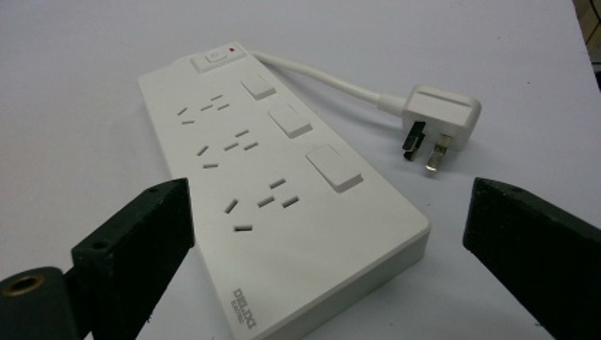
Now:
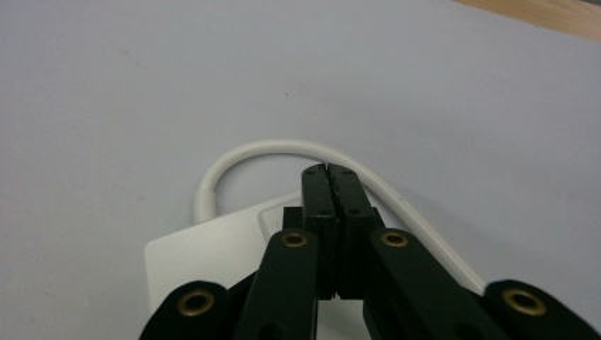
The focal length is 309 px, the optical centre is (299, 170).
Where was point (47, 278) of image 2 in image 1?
[90, 119]
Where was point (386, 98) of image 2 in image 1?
[269, 29]
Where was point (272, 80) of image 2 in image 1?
[206, 35]
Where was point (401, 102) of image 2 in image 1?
[278, 29]
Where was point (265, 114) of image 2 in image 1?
[201, 48]
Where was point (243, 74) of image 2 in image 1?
[189, 37]
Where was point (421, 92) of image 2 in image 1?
[289, 23]
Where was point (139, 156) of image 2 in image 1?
[133, 75]
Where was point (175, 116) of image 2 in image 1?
[151, 58]
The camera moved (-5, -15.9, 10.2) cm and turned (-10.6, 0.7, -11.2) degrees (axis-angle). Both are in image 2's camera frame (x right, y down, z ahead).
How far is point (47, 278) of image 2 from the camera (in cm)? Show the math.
In image 1: (90, 119)
Lens distortion: small
Without the rotation = (90, 119) rotated by (10.6, -0.7, 11.2) degrees = (92, 13)
Disparity in y = 13 − 278 = -265 px
Pixels from centre = 13 − 170 = -157 px
Depth = (focal length × move down − pixels from centre × move ahead) / disparity = (309 × (-15.9) − (-157) × 10.2) / (-265) = (-4913.1 − (-1601.4)) / (-265) = -3311.7 / (-265) = 12.5 cm
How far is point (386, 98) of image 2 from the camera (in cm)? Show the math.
In image 1: (269, 29)
Lens distortion: small
Without the rotation = (269, 29) rotated by (10.6, -0.7, 11.2) degrees = (299, -51)
Disparity in y = -51 − 98 = -149 px
Pixels from centre = -51 − 170 = -221 px
Depth = (focal length × move down − pixels from centre × move ahead) / disparity = (309 × (-15.9) − (-221) × 10.2) / (-149) = (-4913.1 − (-2254.2)) / (-149) = -2658.9 / (-149) = 17.8 cm
